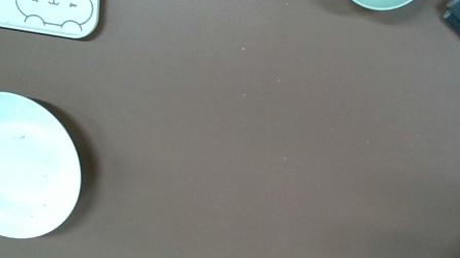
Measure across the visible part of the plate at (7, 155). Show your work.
Physical size ≈ 22.1 cm
Edges: (9, 93), (9, 236)
Apparent size = 236 − 93 = 143 px
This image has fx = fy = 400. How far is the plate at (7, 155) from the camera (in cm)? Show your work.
Distance = focal length × physical size / apparent size = 400 × 22.1 / 143 = 61.8 cm
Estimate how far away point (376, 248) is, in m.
0.589
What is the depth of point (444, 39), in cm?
52.0
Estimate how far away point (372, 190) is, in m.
0.571
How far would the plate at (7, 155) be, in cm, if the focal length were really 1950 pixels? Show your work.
Distance = focal length × physical size / apparent size = 1950 × 22.1 / 143 = 301.4 cm
